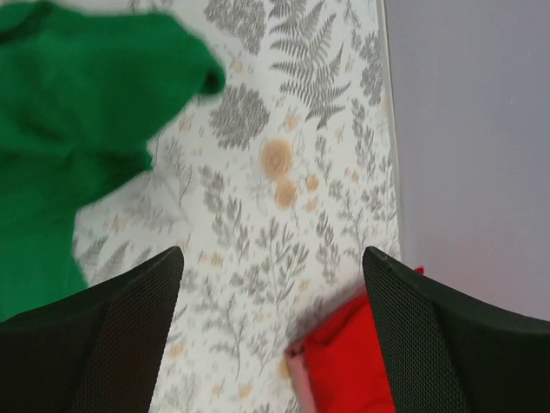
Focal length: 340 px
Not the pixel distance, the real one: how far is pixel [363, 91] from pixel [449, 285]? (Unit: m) 0.318 m
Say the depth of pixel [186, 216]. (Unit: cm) 30.7 cm
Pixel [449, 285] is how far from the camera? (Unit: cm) 50.9 cm
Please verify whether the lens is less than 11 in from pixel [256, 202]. nope
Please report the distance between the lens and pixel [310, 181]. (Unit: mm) 383 mm
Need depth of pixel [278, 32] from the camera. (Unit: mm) 320 mm
